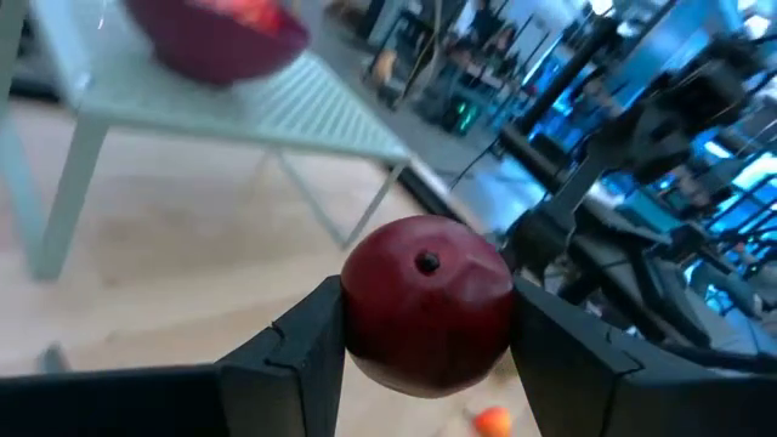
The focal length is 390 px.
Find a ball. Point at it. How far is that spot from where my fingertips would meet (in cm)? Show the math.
Where the fingertips would meet: at (428, 291), depth: about 11.0 cm
Ball: at (427, 302), depth: about 8.7 cm
Forward = object depth - fingertip depth = 8.7 - 11.0 = -2.3 cm
Right of the fingertips: about -0.2 cm
Down from the fingertips: about -0.1 cm
Distance = sqrt(forward^2 + right^2 + down^2) = sqrt((-2.3)^2 + (-0.2)^2 + (-0.1)^2) = 2.3 cm
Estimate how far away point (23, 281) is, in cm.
27.5
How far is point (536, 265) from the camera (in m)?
0.67
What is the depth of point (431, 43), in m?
4.79
